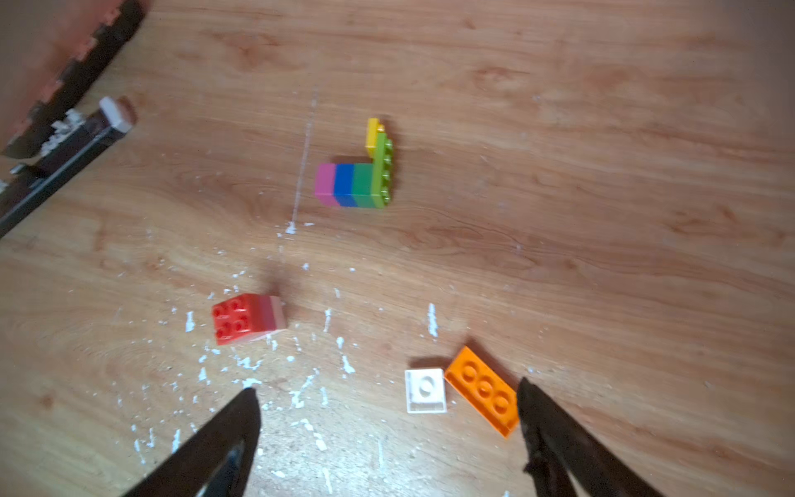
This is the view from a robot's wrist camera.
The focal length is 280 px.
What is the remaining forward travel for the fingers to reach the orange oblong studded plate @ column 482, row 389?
In the pointing direction, the distance still to close between the jaws and the orange oblong studded plate @ column 482, row 389 is 9.7 cm.

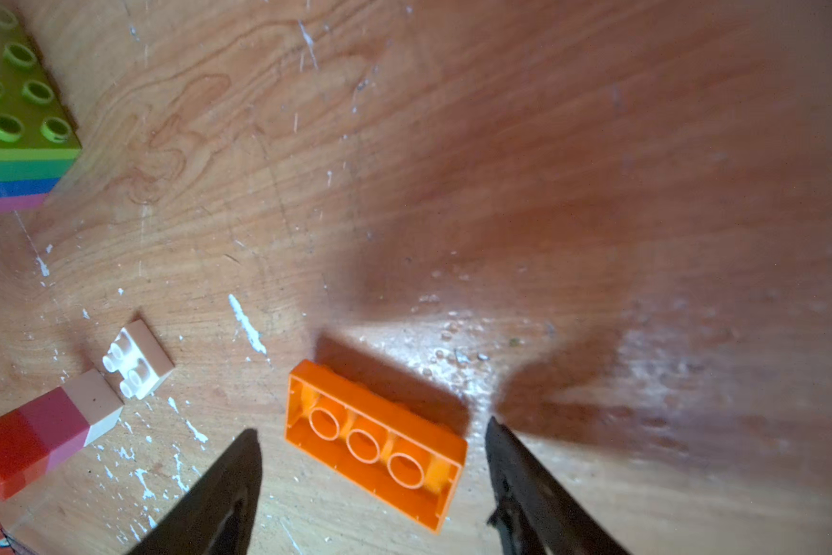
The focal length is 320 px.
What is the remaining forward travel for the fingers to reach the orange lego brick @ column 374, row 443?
In the pointing direction, the distance still to close between the jaws and the orange lego brick @ column 374, row 443 is 1.0 cm.

